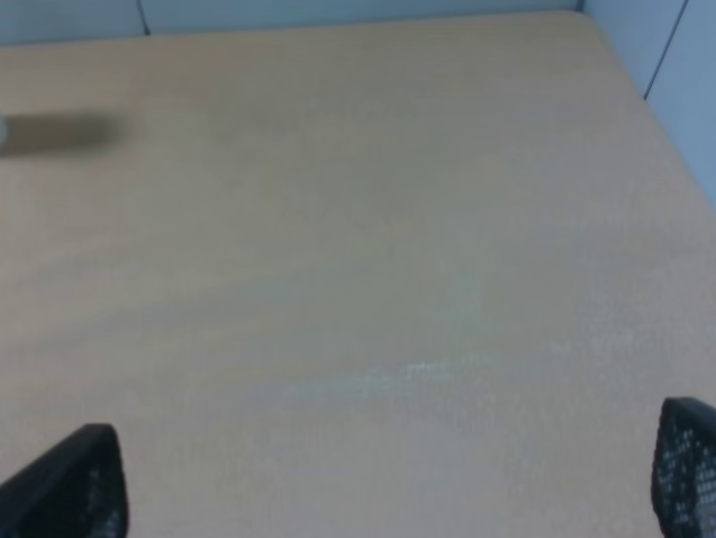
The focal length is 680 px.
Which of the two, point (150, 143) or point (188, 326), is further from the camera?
point (150, 143)

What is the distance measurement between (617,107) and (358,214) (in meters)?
0.278

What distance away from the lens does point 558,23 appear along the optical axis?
0.725m

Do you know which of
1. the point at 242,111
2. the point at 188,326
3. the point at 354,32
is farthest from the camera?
the point at 354,32

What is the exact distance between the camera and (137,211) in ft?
1.702

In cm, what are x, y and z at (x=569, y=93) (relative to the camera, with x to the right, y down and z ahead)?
(19.6, -16.2, 64.1)

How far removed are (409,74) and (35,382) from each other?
42.1cm

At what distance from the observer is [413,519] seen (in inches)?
14.70

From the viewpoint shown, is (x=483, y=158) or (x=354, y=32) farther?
(x=354, y=32)

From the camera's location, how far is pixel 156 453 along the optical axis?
39.3cm

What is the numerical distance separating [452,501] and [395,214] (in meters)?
0.226

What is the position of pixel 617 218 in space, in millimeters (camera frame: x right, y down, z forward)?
(201, -39, 533)

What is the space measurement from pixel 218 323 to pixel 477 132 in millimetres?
289

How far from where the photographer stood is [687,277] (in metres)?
0.496

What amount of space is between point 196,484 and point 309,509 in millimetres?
65

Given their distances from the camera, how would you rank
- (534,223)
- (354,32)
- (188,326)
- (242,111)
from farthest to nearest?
(354,32), (242,111), (534,223), (188,326)

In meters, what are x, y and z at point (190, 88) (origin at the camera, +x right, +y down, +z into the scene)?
(-0.152, -0.164, 0.627)

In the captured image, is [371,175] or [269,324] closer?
[269,324]

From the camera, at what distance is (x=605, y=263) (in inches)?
19.73

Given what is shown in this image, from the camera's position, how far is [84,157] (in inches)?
21.94

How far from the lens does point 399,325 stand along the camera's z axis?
0.458 metres

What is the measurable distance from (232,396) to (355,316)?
9.8cm

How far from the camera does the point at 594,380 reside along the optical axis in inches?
17.12
